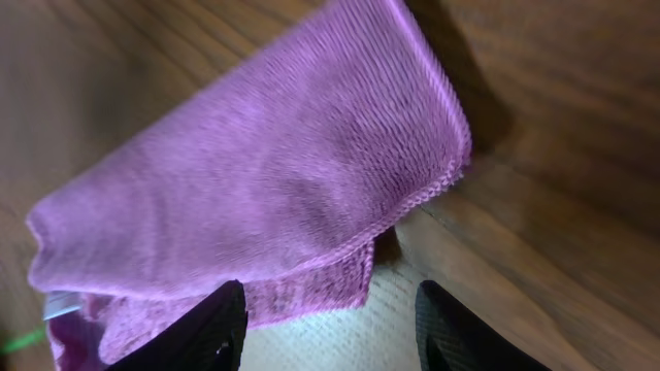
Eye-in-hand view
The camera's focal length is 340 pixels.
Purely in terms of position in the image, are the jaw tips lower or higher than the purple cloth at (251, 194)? lower
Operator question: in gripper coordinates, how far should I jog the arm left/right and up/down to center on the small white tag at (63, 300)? left: 17.8 cm, down: 9.3 cm
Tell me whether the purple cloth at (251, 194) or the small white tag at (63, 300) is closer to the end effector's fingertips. purple cloth
